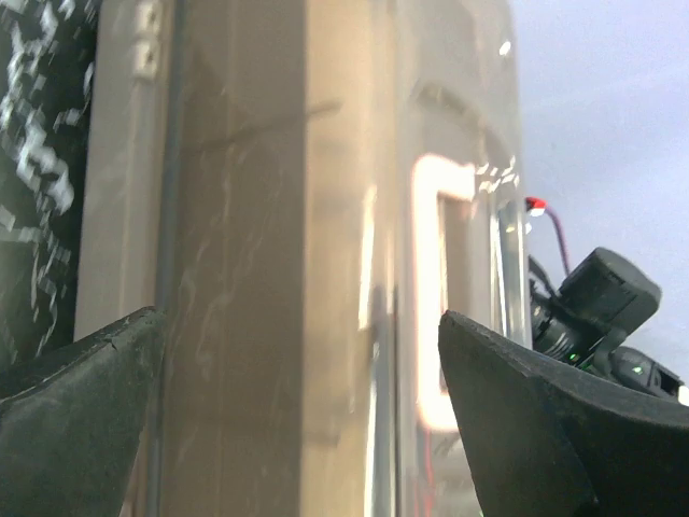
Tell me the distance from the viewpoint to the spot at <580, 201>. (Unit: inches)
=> 26.8 in
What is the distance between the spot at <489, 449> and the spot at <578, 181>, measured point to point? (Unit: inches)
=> 25.6 in
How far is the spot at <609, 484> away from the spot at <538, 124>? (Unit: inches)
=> 27.1 in
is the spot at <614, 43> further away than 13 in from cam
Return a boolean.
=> true
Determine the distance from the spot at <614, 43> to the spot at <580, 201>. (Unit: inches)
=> 8.0 in
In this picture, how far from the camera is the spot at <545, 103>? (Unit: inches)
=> 26.2 in
